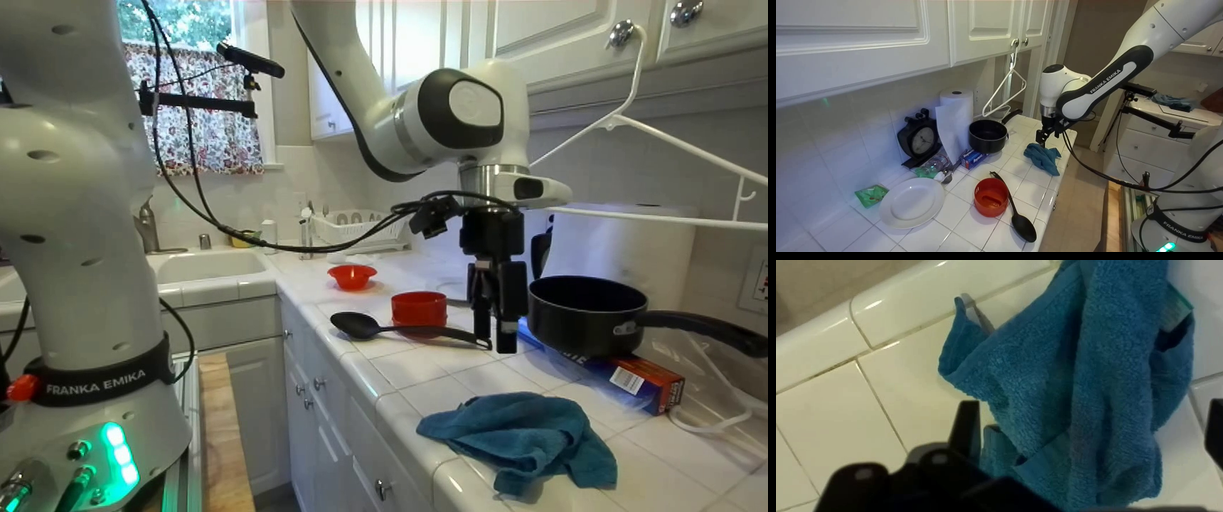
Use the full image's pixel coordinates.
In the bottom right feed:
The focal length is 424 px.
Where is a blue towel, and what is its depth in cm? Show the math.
Location: (1107, 354)
Opposite edges: (954, 387), (1194, 324)
Span in pixels = √((1194 − 954)² + (387 − 324)²) = 248 px
Actual span ≈ 15.0 cm
Depth = focal length × actual span / span in pixels = 424 × 15.0 / 248 = 25.6 cm
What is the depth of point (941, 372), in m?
0.28
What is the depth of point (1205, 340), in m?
0.27
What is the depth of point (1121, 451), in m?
0.24
